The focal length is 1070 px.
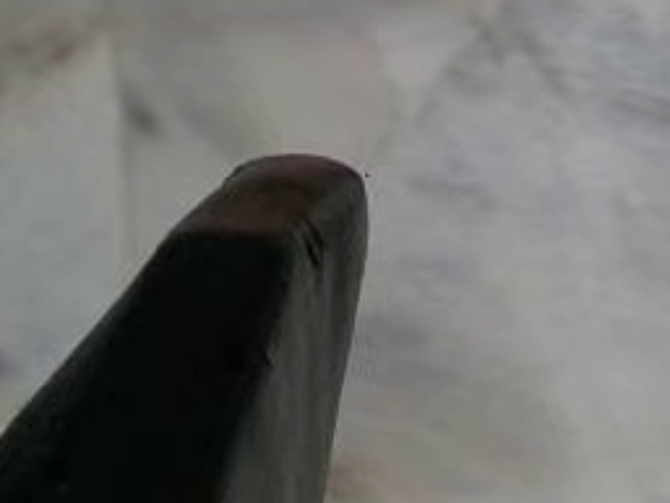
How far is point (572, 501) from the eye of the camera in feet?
2.322

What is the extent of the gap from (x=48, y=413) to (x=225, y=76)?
2.141 feet

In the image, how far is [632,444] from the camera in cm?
68.1

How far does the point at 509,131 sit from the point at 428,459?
23.4 cm

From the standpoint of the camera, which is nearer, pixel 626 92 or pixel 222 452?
pixel 222 452

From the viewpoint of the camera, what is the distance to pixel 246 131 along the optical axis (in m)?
0.715

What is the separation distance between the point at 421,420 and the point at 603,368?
0.130m

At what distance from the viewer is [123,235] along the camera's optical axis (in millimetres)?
778

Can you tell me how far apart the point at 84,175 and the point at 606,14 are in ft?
1.240

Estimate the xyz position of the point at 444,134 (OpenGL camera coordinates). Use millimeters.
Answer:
(70, 74, -668)

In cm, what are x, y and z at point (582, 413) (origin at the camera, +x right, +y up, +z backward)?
(16.1, -10.5, -68.7)

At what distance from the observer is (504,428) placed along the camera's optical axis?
27.94 inches

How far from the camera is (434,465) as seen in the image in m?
0.736

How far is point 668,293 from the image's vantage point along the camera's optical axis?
2.115ft

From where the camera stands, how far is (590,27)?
24.33 inches

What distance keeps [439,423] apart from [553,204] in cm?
17.2

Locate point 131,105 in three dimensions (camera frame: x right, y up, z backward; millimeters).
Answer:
(-132, 99, -741)

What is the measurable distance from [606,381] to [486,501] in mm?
122

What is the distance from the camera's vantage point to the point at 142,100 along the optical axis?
736 mm
